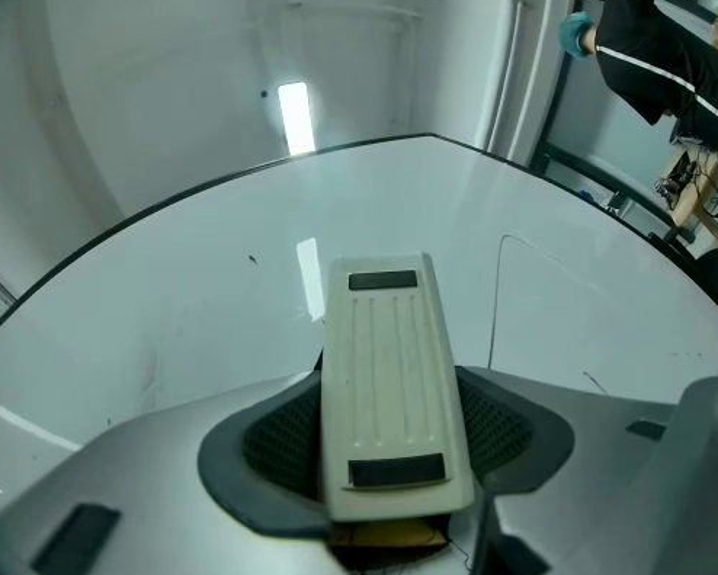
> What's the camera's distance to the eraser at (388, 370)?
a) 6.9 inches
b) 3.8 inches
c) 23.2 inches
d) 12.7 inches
b
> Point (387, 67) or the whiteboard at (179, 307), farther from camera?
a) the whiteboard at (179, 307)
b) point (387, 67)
b
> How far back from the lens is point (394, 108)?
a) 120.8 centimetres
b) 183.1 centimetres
b
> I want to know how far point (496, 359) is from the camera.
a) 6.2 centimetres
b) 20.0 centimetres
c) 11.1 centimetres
c
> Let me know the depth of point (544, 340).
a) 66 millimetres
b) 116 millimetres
b
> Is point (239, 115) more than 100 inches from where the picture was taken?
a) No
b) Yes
a
